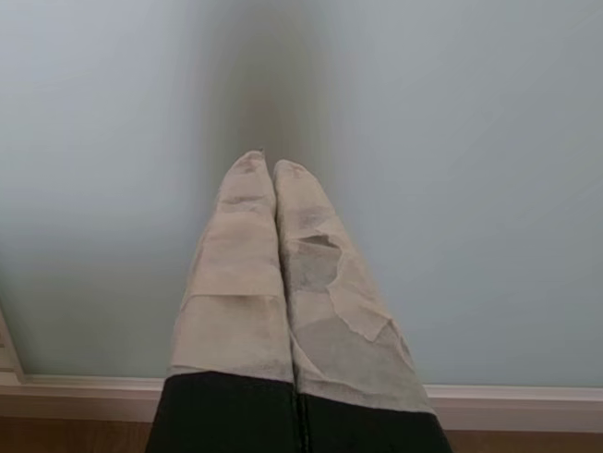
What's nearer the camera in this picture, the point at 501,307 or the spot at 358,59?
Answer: The spot at 358,59.
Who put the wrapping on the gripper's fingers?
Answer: The photo can't show who did that, so I can't tell.
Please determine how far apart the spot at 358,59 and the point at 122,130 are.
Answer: About 22.6 cm.
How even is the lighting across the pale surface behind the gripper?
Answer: It is soft but uneven, with a blurry darker patch above the fingertips.
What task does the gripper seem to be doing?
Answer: No clear task can be made out, as the gripper is just facing a plain pale surface with its fingers together and nothing visibly held.
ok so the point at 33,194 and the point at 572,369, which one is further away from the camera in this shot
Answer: The point at 572,369.
